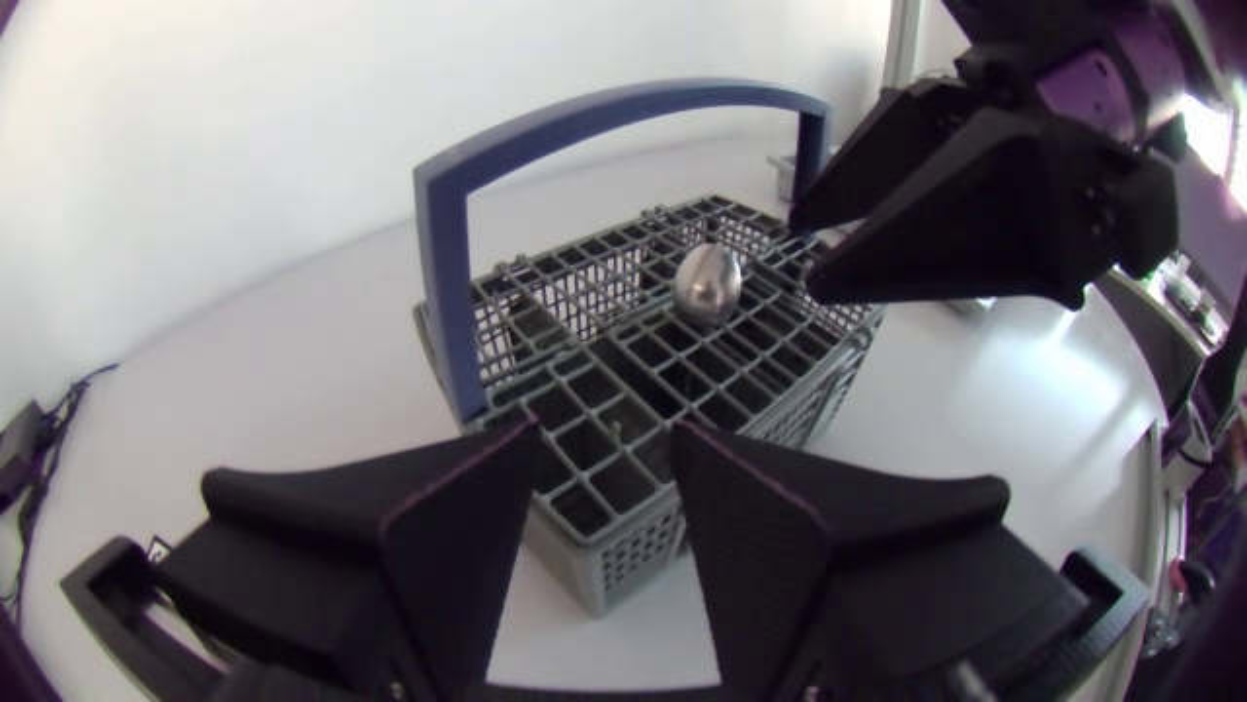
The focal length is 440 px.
<question>Judging by the image, how wide do you think the spoon is, in millimetres? Tell me briefly.</question>
<answer>Probably around 29mm.</answer>
